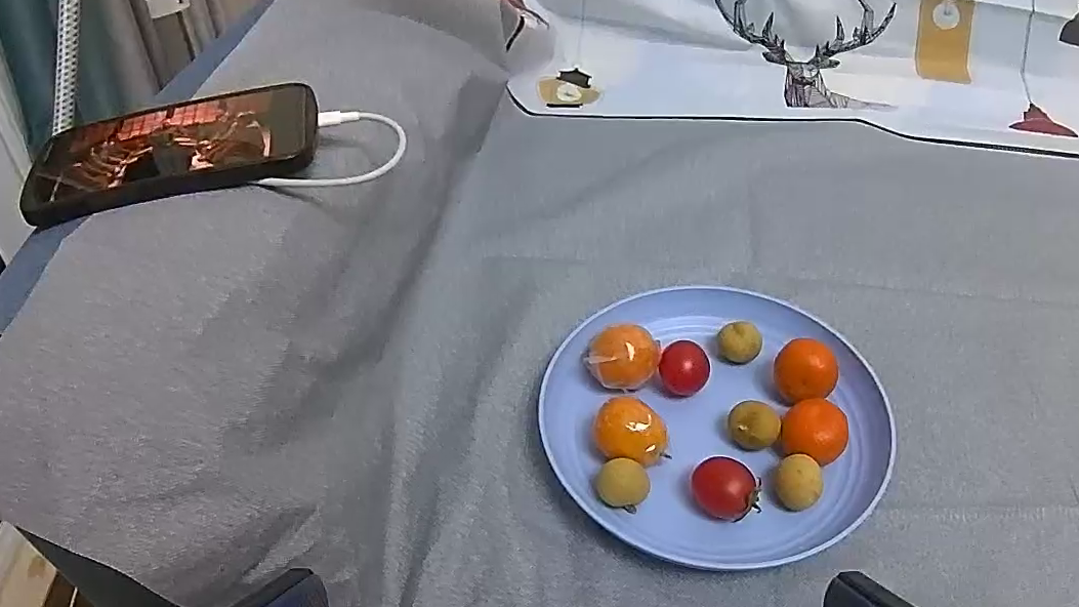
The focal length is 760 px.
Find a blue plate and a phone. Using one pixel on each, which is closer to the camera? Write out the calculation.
Blue plate: at (667, 524), depth ≈ 37.7 cm
Phone: at (263, 131), depth ≈ 33.8 cm
Comparison: 33.8 < 37.7
Answer: phone
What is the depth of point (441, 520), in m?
0.377
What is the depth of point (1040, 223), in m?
0.542
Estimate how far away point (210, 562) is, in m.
0.259
